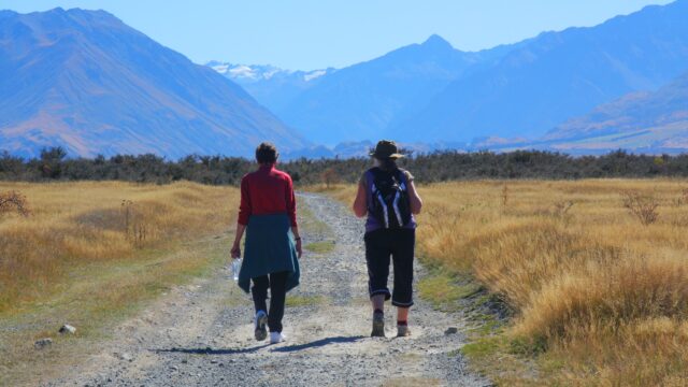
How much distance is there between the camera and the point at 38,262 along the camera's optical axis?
30.8 metres

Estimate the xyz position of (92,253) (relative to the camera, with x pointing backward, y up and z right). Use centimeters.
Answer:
(-3591, -127, -536)

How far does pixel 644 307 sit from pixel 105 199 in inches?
2133

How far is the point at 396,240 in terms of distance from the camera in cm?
1864

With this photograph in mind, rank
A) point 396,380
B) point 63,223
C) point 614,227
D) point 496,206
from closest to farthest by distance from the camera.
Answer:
point 396,380 → point 614,227 → point 63,223 → point 496,206

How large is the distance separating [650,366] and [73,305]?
41.1 feet

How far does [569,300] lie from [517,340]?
2.24 feet

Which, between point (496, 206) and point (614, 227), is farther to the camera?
point (496, 206)

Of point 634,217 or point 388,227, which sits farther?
point 634,217

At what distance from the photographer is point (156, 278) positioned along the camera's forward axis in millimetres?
28594

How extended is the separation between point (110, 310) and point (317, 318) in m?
2.81

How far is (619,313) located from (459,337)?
2.69 m

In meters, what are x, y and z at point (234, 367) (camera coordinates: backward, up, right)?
(-15.93, -1.64, -1.03)

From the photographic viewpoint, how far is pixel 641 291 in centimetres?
1673

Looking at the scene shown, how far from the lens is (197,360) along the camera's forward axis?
16.7 meters

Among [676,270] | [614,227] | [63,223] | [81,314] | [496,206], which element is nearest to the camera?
[676,270]

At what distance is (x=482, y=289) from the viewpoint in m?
23.8

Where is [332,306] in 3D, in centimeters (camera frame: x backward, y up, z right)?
(-2444, -165, -16)

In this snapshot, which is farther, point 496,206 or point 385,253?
point 496,206

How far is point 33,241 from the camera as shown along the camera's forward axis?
34.4 metres

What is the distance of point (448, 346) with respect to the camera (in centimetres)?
1739

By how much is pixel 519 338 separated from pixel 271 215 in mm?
3663

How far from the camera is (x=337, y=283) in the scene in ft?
95.8
